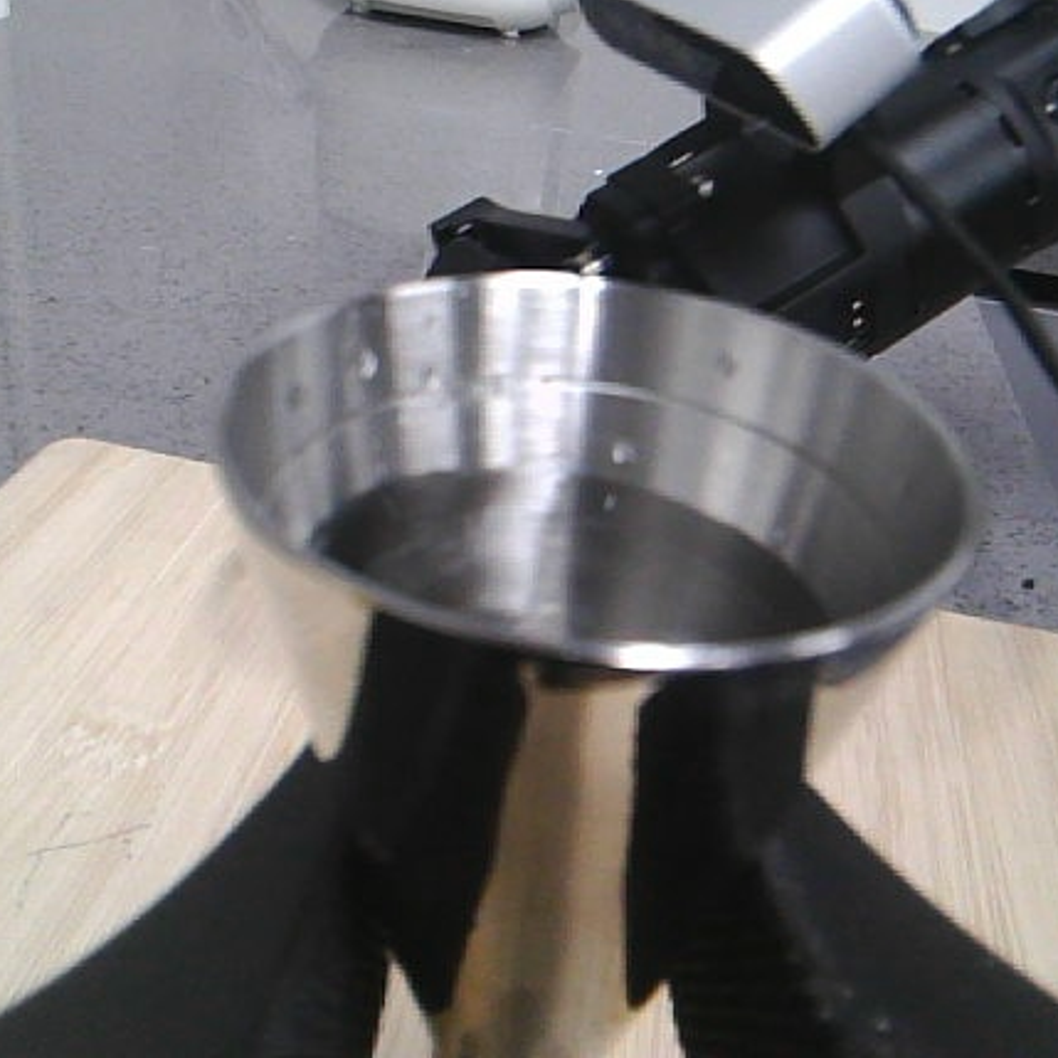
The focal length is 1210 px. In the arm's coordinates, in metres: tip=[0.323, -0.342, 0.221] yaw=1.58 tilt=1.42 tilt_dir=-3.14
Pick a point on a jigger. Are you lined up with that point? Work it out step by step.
Jigger: at (590, 494)
Spot straight below the gripper: (537, 762)
Error right in the image ≈ 0.002 m
Error up in the image ≈ 0.002 m
Image right, in the arm's axes = (cos(yaw), sin(yaw)) = (cos(1.58), sin(1.58)) = (-0.009, 1.000)
Image up, in the arm's axes = (-sin(yaw), cos(yaw)) = (-1.000, -0.009)
Move = error right × image right + error up × image up = 0.002 × (-0.009, 1.000) + 0.002 × (-1.000, -0.009) = (-0.002, 0.002) m
Target = tip + move = (0.323, -0.342) + (-0.002, 0.002) = (0.321, -0.340) m
Length of the move = √((-0.002)² + 0.002²) = 0.003 m
Lined up (within 0.02 m)? 0.003 < 0.02, so yes
